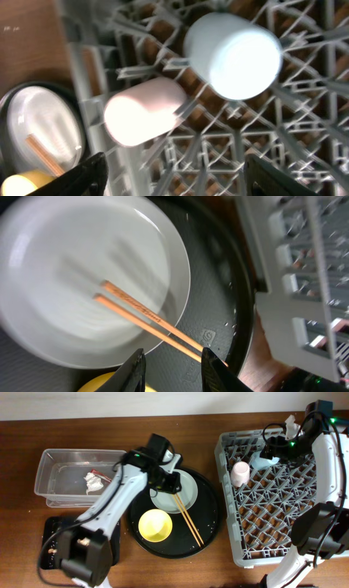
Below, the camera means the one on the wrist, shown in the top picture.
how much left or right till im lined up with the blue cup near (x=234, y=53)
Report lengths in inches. Estimate: 1.8in right.
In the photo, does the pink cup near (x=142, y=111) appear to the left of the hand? Yes
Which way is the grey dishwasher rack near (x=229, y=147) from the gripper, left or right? Right, as far as I can tell.
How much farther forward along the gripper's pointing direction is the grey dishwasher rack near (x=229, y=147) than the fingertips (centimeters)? It's 12.7cm.
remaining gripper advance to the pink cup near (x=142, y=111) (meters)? About 0.079m.
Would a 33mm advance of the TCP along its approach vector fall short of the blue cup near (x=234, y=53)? Yes
